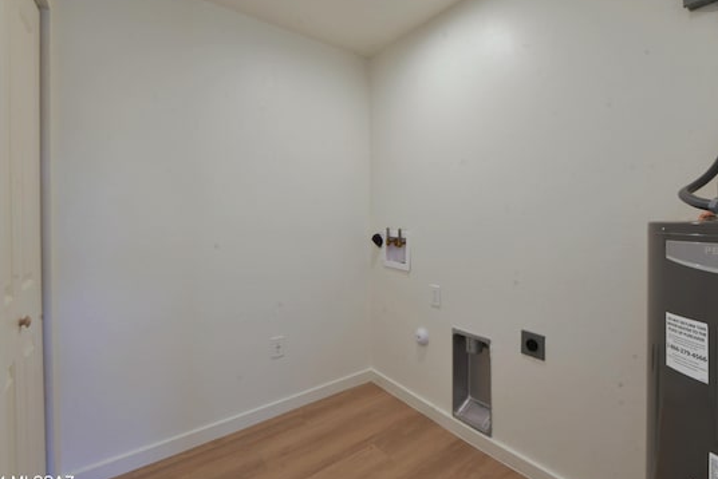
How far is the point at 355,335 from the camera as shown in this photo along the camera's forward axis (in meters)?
2.64

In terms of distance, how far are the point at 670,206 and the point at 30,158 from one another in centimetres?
232

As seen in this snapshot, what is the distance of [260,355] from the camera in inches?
88.1

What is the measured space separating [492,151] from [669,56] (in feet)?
2.55

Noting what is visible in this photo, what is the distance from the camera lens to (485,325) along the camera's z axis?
6.03 feet

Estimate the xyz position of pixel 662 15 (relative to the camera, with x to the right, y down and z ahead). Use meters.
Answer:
(1.12, -0.83, 1.11)

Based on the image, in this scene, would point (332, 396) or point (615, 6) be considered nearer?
point (615, 6)

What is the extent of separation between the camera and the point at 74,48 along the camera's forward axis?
1654 millimetres

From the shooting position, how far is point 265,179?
2.19 m

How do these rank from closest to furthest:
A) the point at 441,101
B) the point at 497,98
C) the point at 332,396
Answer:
the point at 497,98, the point at 441,101, the point at 332,396

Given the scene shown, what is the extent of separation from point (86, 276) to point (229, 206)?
2.41ft

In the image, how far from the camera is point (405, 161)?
231 centimetres

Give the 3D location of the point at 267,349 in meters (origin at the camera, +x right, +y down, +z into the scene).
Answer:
(-0.58, 0.70, 2.26)

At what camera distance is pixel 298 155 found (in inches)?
90.7

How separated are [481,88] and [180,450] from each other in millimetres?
2588

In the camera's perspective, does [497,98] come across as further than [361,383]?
No

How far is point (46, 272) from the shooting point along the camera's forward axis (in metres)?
1.46

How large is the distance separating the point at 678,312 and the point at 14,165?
1826mm

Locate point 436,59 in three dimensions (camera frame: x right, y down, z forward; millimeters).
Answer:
(492, -1135, 2019)

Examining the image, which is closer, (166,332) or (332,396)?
(166,332)

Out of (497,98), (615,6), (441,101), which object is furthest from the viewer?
(441,101)

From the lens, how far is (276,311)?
2.28 m

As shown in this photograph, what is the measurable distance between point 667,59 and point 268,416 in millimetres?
2727
